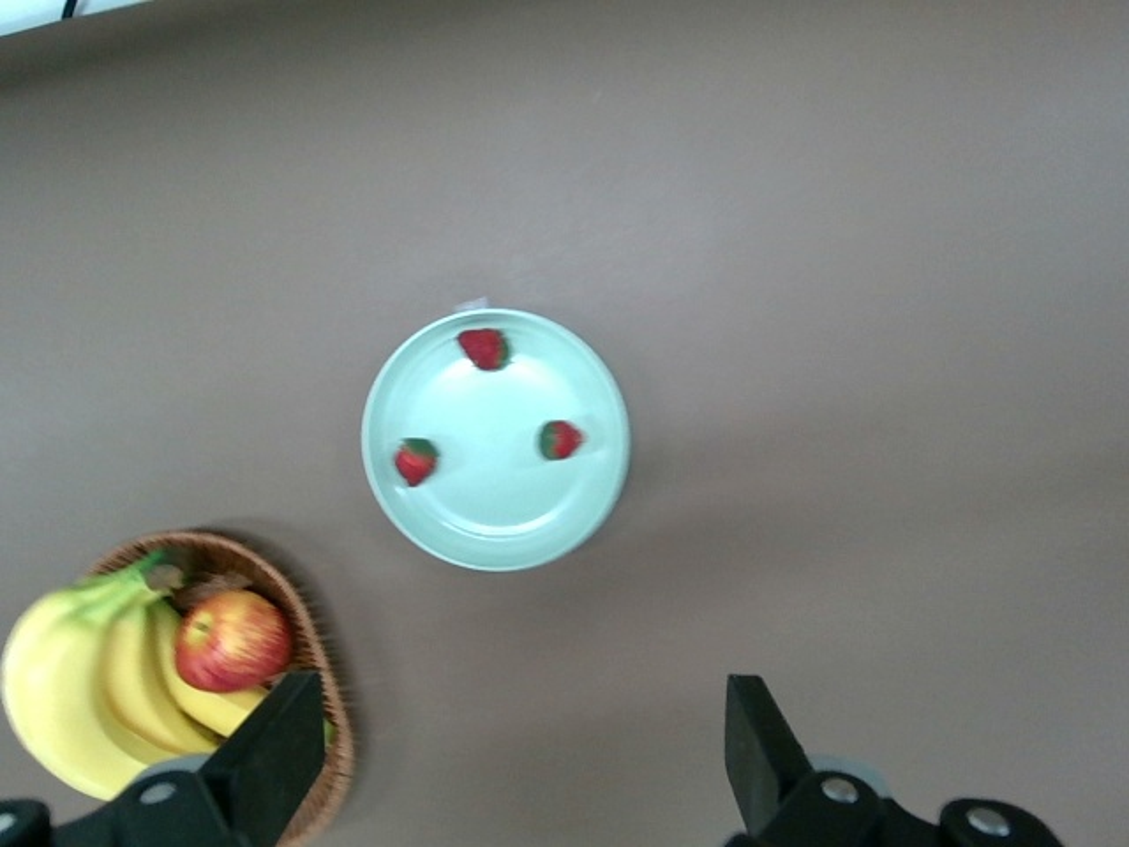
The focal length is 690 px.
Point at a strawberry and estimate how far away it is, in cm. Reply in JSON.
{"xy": [484, 344], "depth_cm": 50.1}
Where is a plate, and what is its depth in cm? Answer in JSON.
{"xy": [500, 507], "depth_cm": 53.7}
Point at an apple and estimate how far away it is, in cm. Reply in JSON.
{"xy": [233, 639], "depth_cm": 48.8}
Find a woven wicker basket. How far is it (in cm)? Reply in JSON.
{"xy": [224, 563], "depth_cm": 53.4}
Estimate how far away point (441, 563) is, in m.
0.55
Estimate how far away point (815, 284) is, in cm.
51.9
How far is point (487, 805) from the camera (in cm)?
57.3
